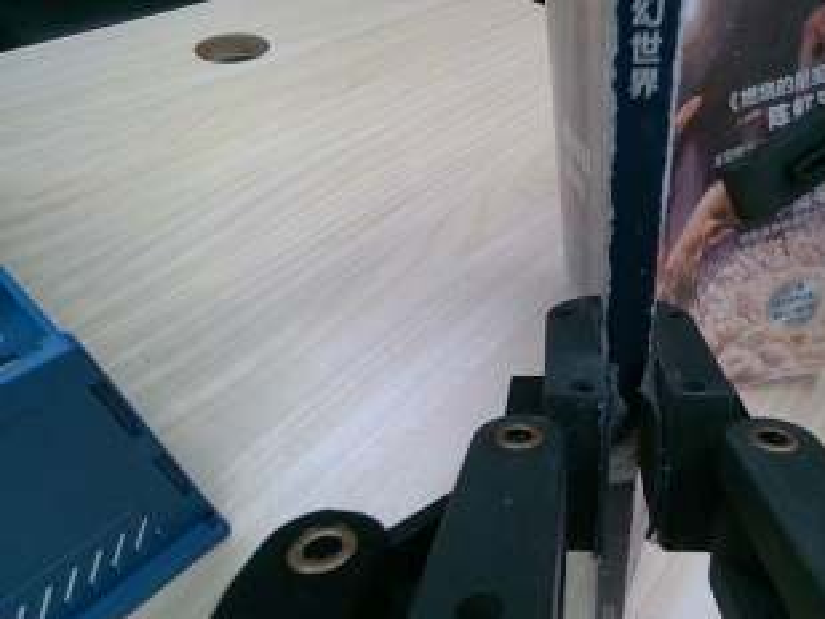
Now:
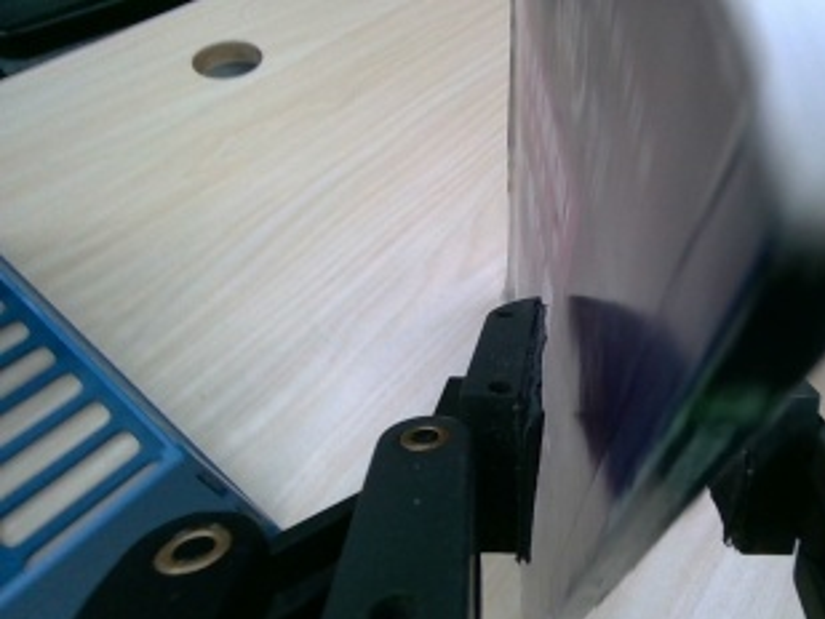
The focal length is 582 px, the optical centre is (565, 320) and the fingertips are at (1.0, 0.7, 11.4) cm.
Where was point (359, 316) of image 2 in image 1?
[345, 282]
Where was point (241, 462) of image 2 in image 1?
[184, 433]
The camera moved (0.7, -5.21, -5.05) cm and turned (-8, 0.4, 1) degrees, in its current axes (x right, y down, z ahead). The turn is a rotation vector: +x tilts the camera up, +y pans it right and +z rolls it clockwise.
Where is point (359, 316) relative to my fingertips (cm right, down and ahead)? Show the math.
In image 1: (345, 282)
Lens distortion: small
Corrected for the turn = (345, 282) rotated by (8, -0.4, -1) degrees = (335, 203)
Shift in y = 203 - 316 = -113 px
Pixels from centre = 203 - 320 = -117 px
Depth = (focal length * move down - pixels from centre * move ahead) / shift = (582 * (-5.21) - (-117) * (-5.05)) / (-113) = (-3032.22 - 590.85) / (-113) = -3623.07 / (-113) = 32.1 cm
Right of the camera = (x - centre x) * depth / focal length = (359 - 565) * 32.1 / 582 = -11.4 cm
Down from the camera = (y - centre y) * depth / focal length = (316 - 320) * 32.1 / 582 = -0.2 cm
Offset = (right, down, depth) - fingertips = (-11.4, -0.2, 32.1) - (1.0, 0.7, 11.4) = (-12.4, -0.9, 20.7) cm
Between the fingers? no
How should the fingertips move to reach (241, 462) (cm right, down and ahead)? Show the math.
In image 1: (184, 433)
Lens distortion: small
Corrected for the turn = (184, 433) rotated by (8, -0.4, -1) degrees = (186, 357)
Shift in y = 357 - 462 = -105 px
Pixels from centre = 357 - 320 = 37 px
Depth = (focal length * move down - pixels from centre * move ahead) / shift = (582 * (-5.21) - 37 * (-5.05)) / (-105) = (-3032.22 - (-186.85)) / (-105) = -2845.37 / (-105) = 27.1 cm
Right of the camera ≈ -15.3 cm
Down from the camera ≈ 6.7 cm
Offset = (right, down, depth) - fingertips = (-15.3, 6.7, 27.1) - (1.0, 0.7, 11.4) = (-16.3, 6.0, 15.7) cm
Between the fingers? no
